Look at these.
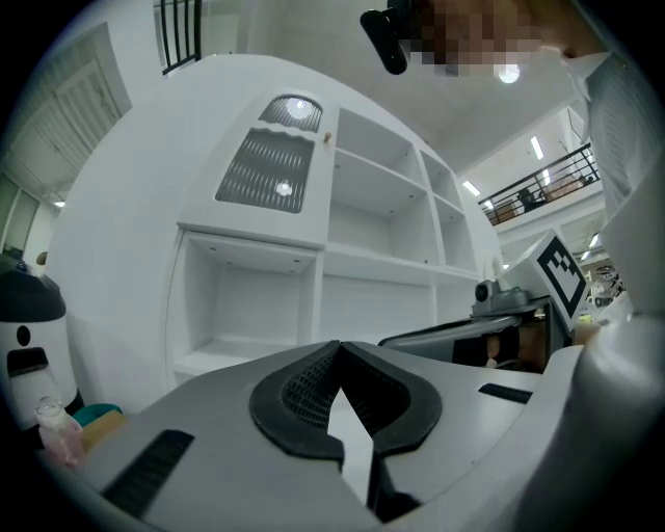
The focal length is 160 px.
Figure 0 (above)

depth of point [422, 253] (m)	0.531
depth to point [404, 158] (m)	0.652
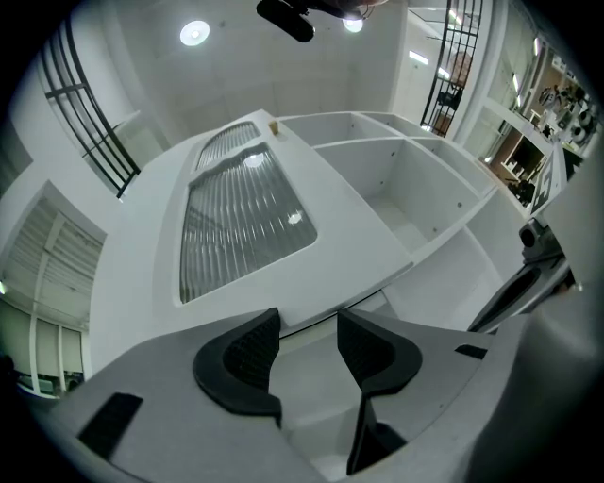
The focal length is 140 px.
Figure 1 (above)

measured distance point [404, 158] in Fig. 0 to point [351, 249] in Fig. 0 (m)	0.660
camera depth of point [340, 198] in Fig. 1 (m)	0.126
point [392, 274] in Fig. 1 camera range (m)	0.099
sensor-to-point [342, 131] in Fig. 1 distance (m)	0.567
